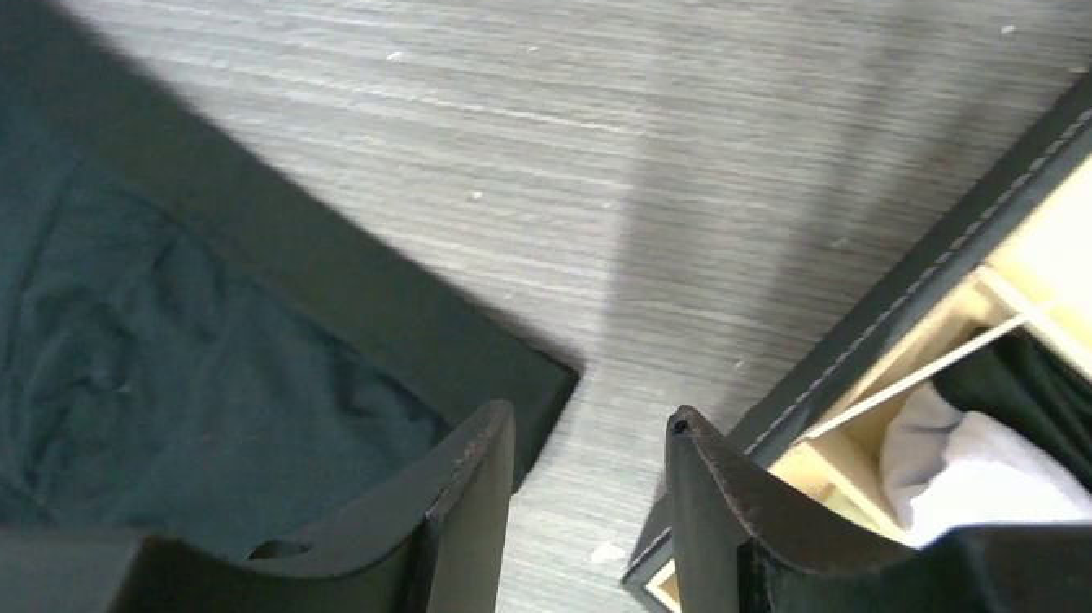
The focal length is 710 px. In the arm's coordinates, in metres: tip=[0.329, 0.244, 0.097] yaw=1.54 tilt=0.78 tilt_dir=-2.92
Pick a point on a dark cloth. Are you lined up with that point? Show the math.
Dark cloth: at (1011, 382)
Spot straight below the gripper: (650, 360)
Offset right in the image: about 0.099 m
Offset up in the image: about 0.001 m
Image right, in the arm's axes = (cos(yaw), sin(yaw)) = (cos(1.54), sin(1.54)) = (0.031, 1.000)
Image up, in the arm's axes = (-sin(yaw), cos(yaw)) = (-1.000, 0.031)
Move = offset right * image right + offset up * image up = 0.099 * (0.031, 1.000) + 0.001 * (-1.000, 0.031) = (0.002, 0.099) m
Goal = tip + move = (0.329, 0.244) + (0.002, 0.099) = (0.331, 0.343) m
Length of the move = sqrt(0.002^2 + 0.099^2) = 0.099 m
Lined up (within 0.02 m)? 0.099 >= 0.02, so no
